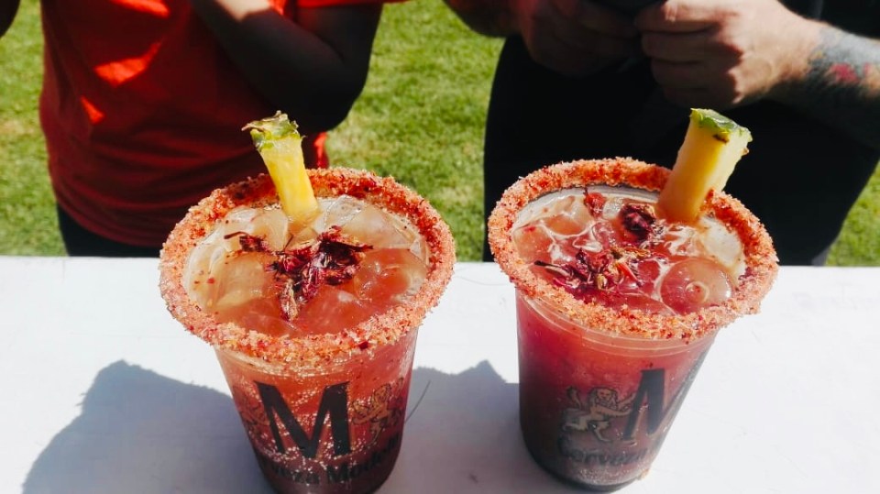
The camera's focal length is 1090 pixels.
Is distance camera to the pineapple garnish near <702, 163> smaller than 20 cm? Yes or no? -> no
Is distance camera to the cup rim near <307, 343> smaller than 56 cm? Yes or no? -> yes
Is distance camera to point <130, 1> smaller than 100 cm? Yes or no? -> yes
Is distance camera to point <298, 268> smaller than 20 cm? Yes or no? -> no
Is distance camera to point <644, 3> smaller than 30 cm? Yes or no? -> no
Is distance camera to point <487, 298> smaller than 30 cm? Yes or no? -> no
